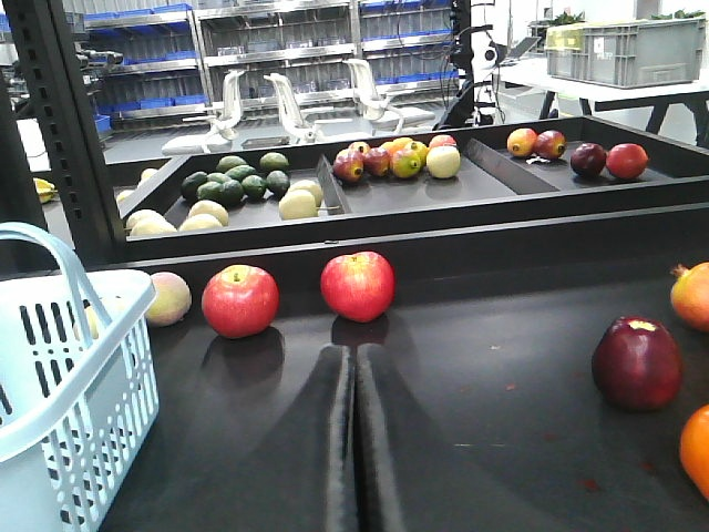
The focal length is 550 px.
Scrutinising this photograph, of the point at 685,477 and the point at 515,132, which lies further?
the point at 515,132

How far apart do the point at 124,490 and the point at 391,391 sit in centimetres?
48.3

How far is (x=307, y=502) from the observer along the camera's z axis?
0.06m

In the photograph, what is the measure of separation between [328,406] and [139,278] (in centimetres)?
50.1

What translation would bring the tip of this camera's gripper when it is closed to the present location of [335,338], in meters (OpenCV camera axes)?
(-0.021, 0.084, 0.585)

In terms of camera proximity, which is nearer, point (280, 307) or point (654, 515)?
point (654, 515)

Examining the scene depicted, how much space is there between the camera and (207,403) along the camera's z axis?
599mm

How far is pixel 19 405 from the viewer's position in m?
0.59

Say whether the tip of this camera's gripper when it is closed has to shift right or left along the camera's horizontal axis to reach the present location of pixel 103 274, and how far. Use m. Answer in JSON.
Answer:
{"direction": "left", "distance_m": 0.253}

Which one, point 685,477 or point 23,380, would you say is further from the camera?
point 23,380

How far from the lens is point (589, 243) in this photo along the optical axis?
831 mm

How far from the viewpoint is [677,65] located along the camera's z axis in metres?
2.01

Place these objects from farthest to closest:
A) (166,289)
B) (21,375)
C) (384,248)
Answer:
1. (384,248)
2. (166,289)
3. (21,375)

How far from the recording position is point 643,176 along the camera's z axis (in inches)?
47.49

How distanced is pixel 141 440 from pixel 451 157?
1007 millimetres

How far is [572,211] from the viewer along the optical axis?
3.064ft

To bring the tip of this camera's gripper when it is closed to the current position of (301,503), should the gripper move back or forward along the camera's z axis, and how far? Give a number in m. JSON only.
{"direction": "back", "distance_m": 0.058}

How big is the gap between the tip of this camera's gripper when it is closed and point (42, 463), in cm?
33.8

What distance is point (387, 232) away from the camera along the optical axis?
92.9cm

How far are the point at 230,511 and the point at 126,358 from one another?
476 millimetres

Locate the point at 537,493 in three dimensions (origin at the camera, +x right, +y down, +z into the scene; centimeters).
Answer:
(14.9, 19.4, 44.0)

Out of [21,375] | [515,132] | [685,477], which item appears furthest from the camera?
[515,132]

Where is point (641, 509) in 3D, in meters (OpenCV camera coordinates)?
(0.219, 0.196, 0.417)

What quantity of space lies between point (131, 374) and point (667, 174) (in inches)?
45.38

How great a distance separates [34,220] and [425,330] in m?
0.64

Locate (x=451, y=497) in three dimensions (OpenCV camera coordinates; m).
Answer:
(0.012, 0.029, 0.065)

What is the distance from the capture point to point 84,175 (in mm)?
801
